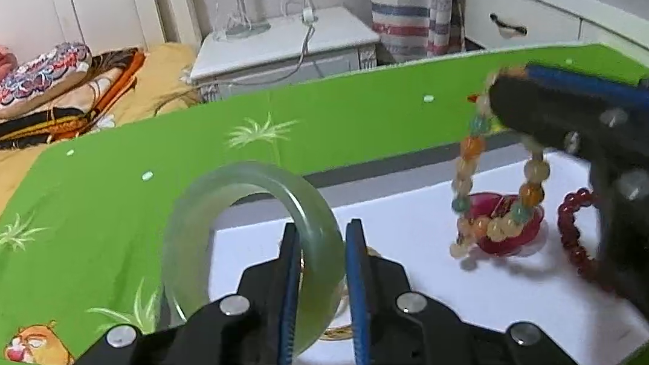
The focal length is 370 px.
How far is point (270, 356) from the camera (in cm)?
6.8
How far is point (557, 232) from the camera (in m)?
0.192
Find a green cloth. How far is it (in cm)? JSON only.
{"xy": [68, 261], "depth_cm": 22.3}
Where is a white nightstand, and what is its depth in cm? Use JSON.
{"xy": [343, 43], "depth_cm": 96.6}
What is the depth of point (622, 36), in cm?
39.7
